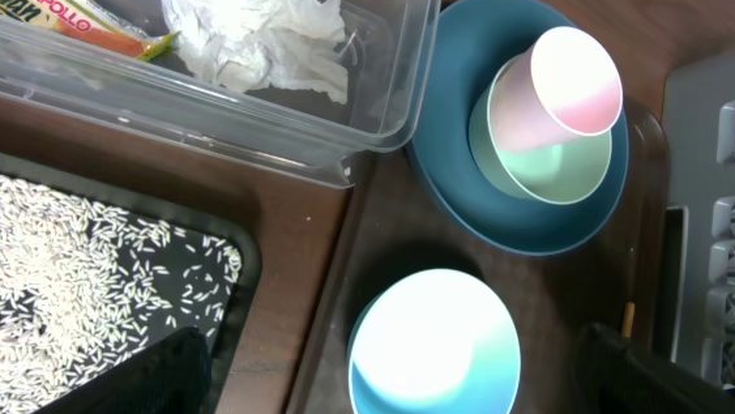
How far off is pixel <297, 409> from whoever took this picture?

27.9 centimeters

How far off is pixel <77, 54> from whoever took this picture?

16.8 centimeters

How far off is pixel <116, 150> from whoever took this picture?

26.6 centimeters

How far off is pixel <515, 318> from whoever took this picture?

34.1 centimeters

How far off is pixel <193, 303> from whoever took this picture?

26.7 centimeters

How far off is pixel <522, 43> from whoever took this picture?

34.6 centimeters

